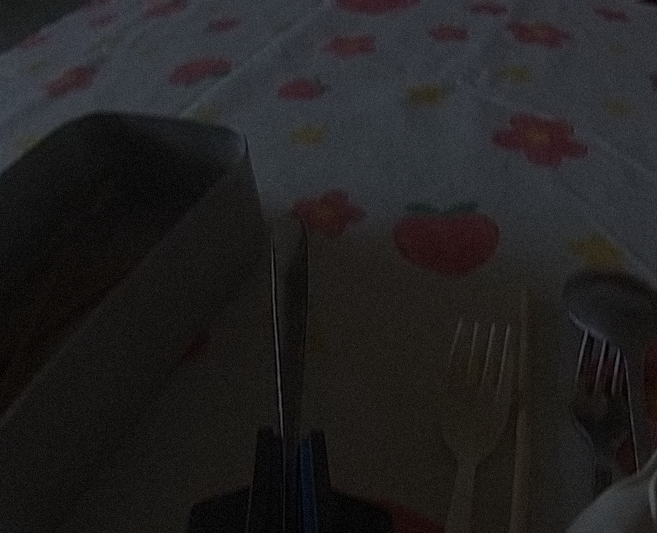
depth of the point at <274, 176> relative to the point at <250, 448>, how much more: 4.9 in
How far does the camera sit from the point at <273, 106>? 15.6 in
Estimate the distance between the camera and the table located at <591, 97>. 14.7 in
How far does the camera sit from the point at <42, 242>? 12.0 in
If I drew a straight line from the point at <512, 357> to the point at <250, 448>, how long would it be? 4.2 in
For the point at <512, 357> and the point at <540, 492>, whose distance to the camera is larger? The point at <512, 357>
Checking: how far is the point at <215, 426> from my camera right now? 8.6 in
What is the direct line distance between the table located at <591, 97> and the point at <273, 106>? 8.5 in
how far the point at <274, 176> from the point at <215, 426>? 6.3 in
